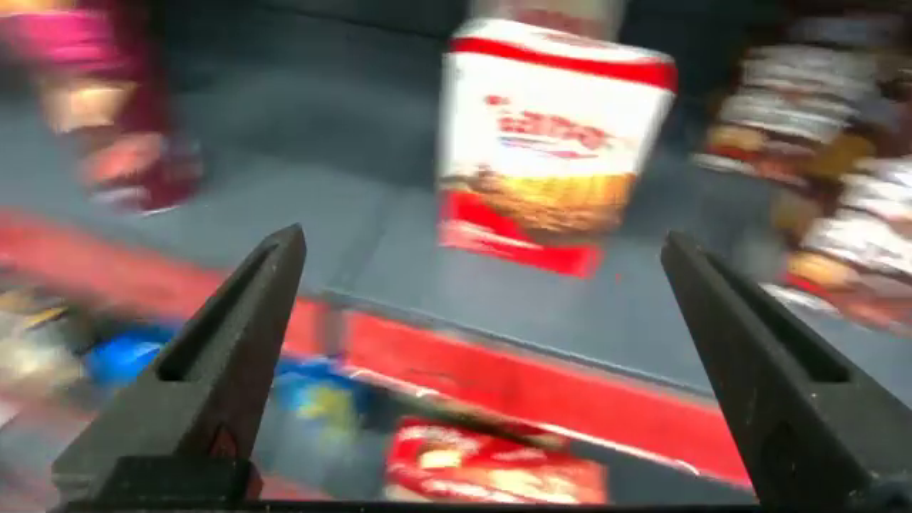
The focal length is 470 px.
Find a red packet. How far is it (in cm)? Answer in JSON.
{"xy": [485, 463], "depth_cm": 52.3}
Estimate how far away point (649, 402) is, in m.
0.253
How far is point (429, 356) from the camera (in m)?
0.279
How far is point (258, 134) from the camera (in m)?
0.411
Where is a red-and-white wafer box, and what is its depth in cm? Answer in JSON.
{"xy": [549, 136], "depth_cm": 24.7}
